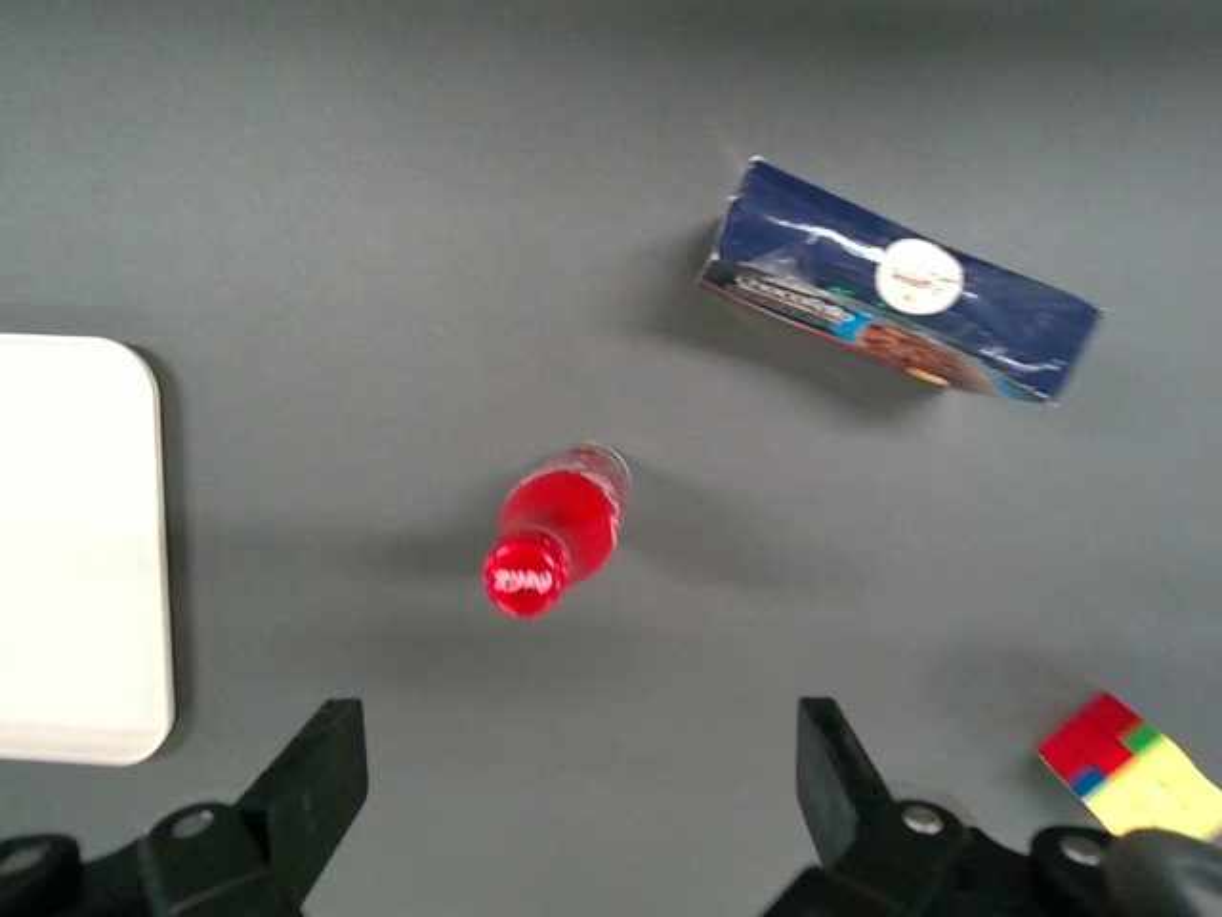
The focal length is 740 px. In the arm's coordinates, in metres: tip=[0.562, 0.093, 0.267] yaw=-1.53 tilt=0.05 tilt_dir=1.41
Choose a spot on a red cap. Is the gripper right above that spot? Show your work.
Red cap: at (527, 564)
Going straight down, the gripper lands at: (617, 533)
Offset right in the picture ≈ -0.027 m
Offset up in the picture ≈ 0.006 m, ignoring height (the point only appears below the landing spot because of the viewpoint)
Picture right, in the arm's axes = (cos(yaw), sin(yaw)) = (cos(-1.53), sin(-1.53)) = (0.041, -0.999)
Picture up, in the arm's axes = (-sin(yaw), cos(yaw)) = (0.999, 0.041)
Move = offset right · picture right + offset up · picture up = -0.027 · (0.041, -0.999) + 0.006 · (0.999, 0.041) = (0.005, 0.027) m
Target = tip + move = (0.562, 0.093) + (0.005, 0.027) = (0.567, 0.120) m
Length of the move = √(0.005² + 0.027²) = 0.027 m
Lined up (within 0.02 m)? 0.027 ≥ 0.02, so no
